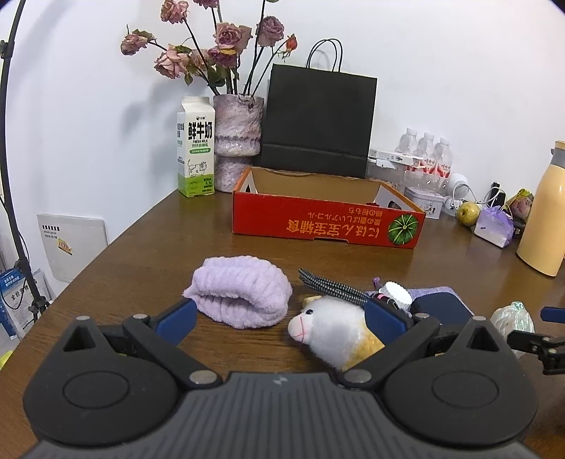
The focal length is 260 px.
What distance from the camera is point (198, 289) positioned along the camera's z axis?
229 millimetres

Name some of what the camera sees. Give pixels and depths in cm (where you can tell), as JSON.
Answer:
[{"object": "milk carton", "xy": [196, 148], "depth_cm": 53.8}, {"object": "coiled black braided cable", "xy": [328, 286]}, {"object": "rolled lilac towel", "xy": [240, 293], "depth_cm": 21.3}, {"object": "wooden worktop", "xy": [148, 244], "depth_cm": 36.0}]

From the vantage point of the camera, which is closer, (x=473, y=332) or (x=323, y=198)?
(x=473, y=332)

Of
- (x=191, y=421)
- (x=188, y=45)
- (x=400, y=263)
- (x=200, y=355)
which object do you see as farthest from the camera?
(x=188, y=45)

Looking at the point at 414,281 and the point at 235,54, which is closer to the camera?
the point at 414,281

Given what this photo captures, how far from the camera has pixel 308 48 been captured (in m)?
0.573

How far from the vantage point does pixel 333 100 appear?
21.16 inches

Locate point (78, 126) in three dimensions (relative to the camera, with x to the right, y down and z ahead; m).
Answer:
(-0.683, -0.367, 0.632)

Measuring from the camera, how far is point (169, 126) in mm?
659

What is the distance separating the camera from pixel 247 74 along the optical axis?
1.980 ft

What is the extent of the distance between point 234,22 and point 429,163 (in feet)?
2.216

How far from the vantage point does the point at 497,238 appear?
49.3cm

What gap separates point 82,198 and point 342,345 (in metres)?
0.969

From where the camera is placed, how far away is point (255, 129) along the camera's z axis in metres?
0.572

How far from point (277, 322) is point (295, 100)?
1.618 ft

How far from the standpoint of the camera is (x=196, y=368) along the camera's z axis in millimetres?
63

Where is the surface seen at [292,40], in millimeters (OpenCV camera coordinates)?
(21, -367, 397)

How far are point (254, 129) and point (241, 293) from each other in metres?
0.462
